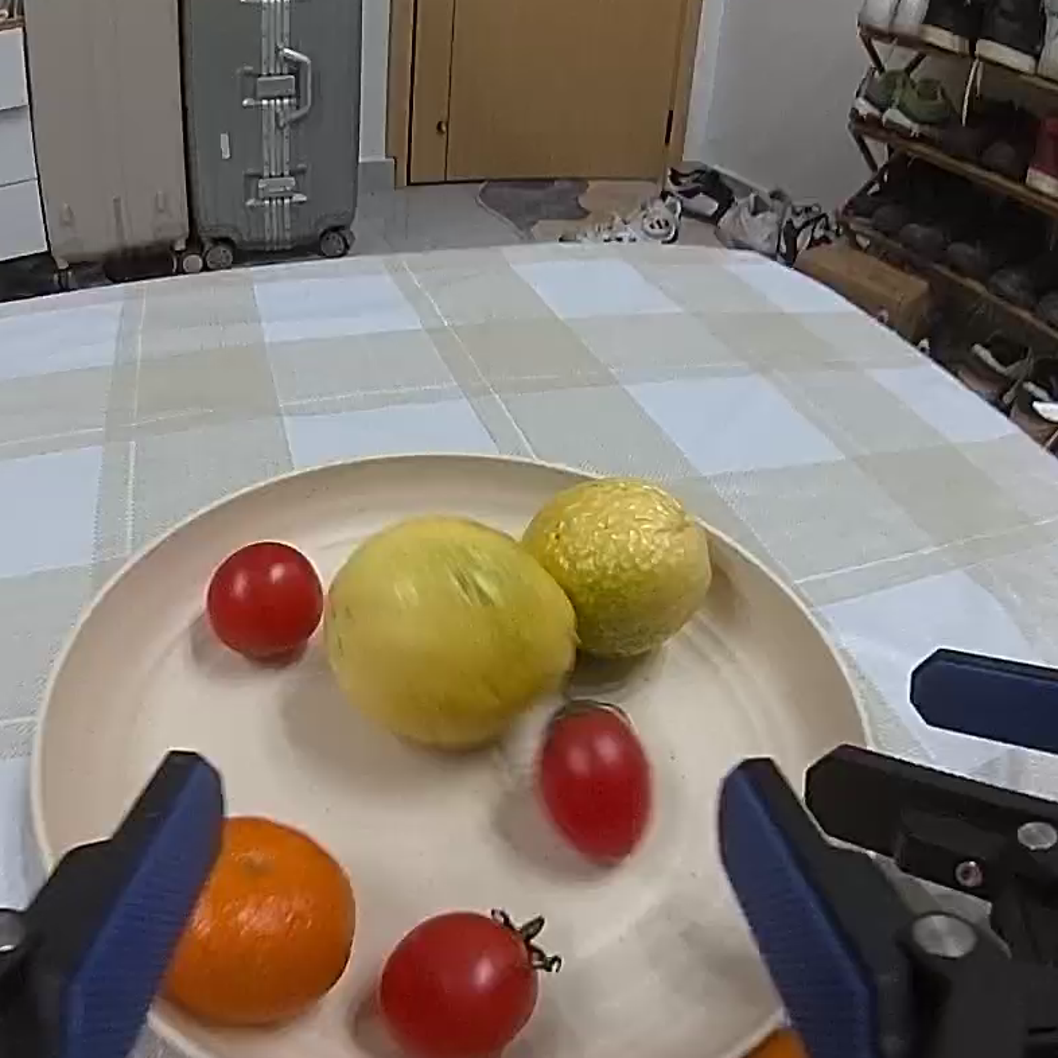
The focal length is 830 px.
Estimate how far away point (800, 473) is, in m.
0.398
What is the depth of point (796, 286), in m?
0.617
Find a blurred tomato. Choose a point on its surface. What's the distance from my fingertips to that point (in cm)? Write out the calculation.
Where the fingertips would meet: at (468, 762), depth: about 13.1 cm
Blurred tomato: at (595, 782), depth: about 21.2 cm
Ahead = object depth - fingertip depth = 21.2 - 13.1 = 8.1 cm
Right of the fingertips: about 3.4 cm
Down from the fingertips: about 2.8 cm
Total distance = sqrt(ahead^2 + right^2 + down^2) = sqrt(8.1^2 + 3.4^2 + 2.8^2) = 9.2 cm
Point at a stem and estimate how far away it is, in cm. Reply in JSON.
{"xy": [535, 952], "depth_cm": 18.6}
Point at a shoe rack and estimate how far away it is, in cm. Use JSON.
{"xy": [1016, 147], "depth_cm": 143.1}
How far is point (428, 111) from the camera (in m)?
2.637
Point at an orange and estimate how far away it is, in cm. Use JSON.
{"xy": [263, 921], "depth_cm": 16.3}
